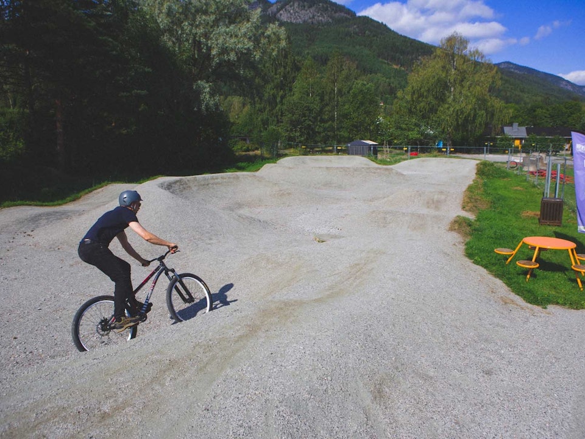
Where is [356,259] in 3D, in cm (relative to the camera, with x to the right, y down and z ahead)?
(153, 95, 941)

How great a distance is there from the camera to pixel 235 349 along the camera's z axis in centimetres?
434

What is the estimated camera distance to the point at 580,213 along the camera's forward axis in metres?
9.05

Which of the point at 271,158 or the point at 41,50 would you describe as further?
the point at 271,158

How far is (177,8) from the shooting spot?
29463 mm

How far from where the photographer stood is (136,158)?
27.8 m

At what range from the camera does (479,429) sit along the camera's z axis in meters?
3.43

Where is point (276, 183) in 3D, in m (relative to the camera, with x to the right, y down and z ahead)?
(-0.86, -1.97, 21.88)

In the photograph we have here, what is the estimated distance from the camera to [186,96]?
1137 inches

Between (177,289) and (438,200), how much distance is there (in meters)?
15.0

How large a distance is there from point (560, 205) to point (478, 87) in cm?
3917

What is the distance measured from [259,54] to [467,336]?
2986cm

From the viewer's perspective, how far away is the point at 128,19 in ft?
85.0

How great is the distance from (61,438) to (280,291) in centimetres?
469

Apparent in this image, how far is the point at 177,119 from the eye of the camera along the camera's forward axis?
28630 mm

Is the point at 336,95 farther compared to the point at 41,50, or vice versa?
the point at 336,95

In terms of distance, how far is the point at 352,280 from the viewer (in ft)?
25.8

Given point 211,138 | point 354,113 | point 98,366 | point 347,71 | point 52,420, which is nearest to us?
point 52,420

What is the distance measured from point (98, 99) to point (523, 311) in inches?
968

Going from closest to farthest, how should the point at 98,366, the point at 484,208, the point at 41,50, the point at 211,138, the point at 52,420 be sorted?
the point at 52,420 → the point at 98,366 → the point at 484,208 → the point at 41,50 → the point at 211,138

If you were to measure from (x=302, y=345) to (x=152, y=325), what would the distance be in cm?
308

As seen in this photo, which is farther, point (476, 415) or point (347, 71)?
point (347, 71)

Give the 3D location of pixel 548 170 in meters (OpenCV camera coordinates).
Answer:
(9.70, -1.86, 14.85)
